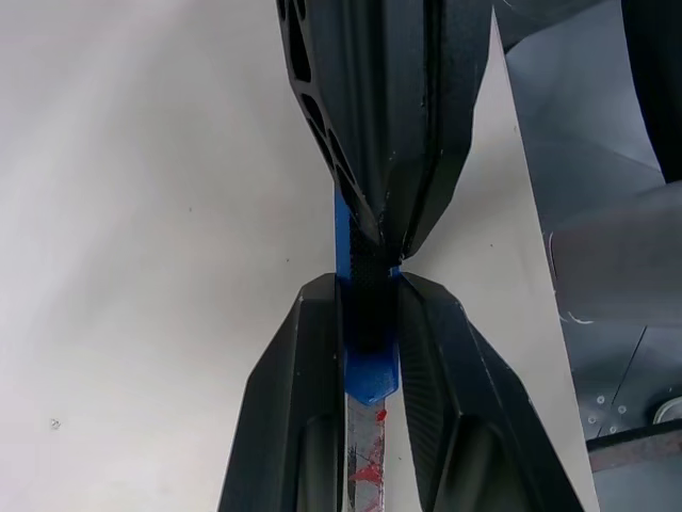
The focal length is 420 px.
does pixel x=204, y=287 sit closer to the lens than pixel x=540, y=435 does No.
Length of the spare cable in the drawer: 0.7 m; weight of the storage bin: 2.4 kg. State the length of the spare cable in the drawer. 0.7 m
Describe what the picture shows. A gripper's dark fingers close around a blue tool with a flat, red-marked strip sticking out, above a pale tabletop.
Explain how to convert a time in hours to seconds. Multiply the number of hours by 3,600 to get seconds.
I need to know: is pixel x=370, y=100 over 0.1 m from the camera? No.
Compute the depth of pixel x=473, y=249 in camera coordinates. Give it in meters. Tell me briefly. About 0.119 m.
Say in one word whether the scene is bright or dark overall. Bright
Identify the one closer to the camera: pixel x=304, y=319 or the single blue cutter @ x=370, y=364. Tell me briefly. Looks like pixel x=304, y=319.
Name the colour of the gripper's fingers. Black
